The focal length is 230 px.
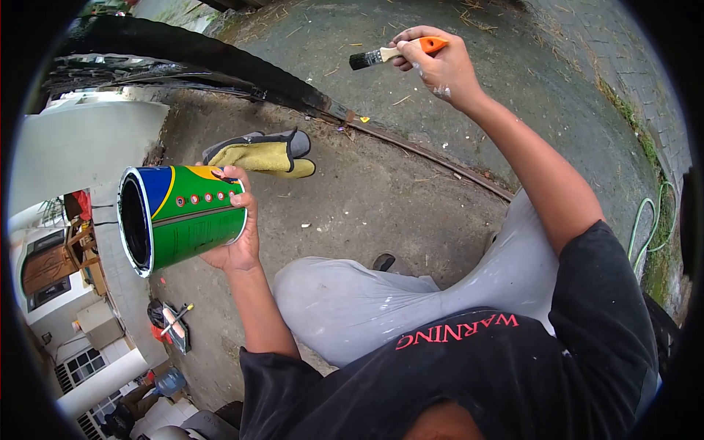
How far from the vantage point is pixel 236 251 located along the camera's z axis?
250mm

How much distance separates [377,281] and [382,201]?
13.55 inches

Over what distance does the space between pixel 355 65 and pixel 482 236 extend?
22.86 inches

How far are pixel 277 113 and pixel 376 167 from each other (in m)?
0.441

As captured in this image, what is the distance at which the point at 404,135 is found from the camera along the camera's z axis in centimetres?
66.0

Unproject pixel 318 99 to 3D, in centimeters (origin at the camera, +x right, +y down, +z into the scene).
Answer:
(-6.5, -23.5, 37.3)

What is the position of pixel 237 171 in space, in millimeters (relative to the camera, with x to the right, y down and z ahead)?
(-126, -58, 218)

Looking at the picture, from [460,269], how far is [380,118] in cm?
54.0

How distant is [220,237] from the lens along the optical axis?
20.7cm

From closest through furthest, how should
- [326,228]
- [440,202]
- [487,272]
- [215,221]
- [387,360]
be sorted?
[215,221]
[387,360]
[487,272]
[440,202]
[326,228]

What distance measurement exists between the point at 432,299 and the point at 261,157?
0.341 metres

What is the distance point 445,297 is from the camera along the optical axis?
1.132 feet

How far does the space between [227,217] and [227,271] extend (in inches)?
4.05

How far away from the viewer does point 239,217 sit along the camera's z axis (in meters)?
0.227

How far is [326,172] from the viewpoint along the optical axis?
72.0 cm

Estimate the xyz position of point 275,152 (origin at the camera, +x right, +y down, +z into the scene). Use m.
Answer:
(-0.106, -0.099, 0.286)

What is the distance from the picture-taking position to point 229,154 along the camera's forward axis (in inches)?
8.63

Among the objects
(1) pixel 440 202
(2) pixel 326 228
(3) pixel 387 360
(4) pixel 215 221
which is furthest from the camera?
(2) pixel 326 228

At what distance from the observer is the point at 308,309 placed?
1.026 ft

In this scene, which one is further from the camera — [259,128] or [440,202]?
[259,128]

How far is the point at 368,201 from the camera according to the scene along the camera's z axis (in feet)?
2.258

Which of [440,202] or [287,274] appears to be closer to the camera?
[287,274]

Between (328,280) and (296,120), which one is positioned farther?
(296,120)
